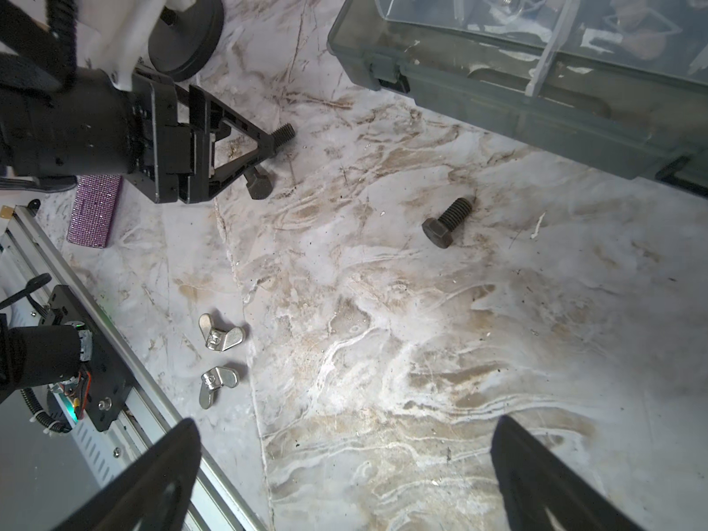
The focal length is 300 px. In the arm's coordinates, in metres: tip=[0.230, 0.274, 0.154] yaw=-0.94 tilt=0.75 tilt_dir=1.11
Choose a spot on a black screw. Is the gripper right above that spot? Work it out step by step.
Black screw: pixel (440, 227)
Going straight down, the gripper lands at: (422, 372)
Gap right in the picture ≈ 0.020 m
Gap up in the picture ≈ 0.093 m
Picture right, in the arm's axes = (cos(yaw), sin(yaw)) = (cos(-0.94), sin(-0.94)) = (0.590, -0.808)
Picture up, in the arm's axes = (-sin(yaw), cos(yaw)) = (0.808, 0.590)
Move = gap right × picture right + gap up × picture up = 0.020 × (0.590, -0.808) + 0.093 × (0.808, 0.590) = (0.087, 0.039) m
New position = tip + move = (0.230, 0.274) + (0.087, 0.039) = (0.317, 0.313) m
Length of the move = √(0.087² + 0.039²) = 0.095 m
Lined up (within 0.02 m)? 0.095 ≥ 0.02, so no
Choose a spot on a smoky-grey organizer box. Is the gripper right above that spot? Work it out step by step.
Smoky-grey organizer box: pixel (614, 102)
Going straight down, the gripper lands at: (422, 372)
Gap right in the picture ≈ 0.130 m
Gap up in the picture ≈ 0.165 m
Picture right, in the arm's axes = (cos(yaw), sin(yaw)) = (cos(-0.94), sin(-0.94)) = (0.590, -0.808)
Picture up, in the arm's axes = (-sin(yaw), cos(yaw)) = (0.808, 0.590)
Move = gap right × picture right + gap up × picture up = 0.130 × (0.590, -0.808) + 0.165 × (0.808, 0.590) = (0.210, -0.008) m
New position = tip + move = (0.230, 0.274) + (0.210, -0.008) = (0.440, 0.266) m
Length of the move = √(0.210² + (-0.008)²) = 0.210 m
Lined up (within 0.02 m)? 0.210 ≥ 0.02, so no
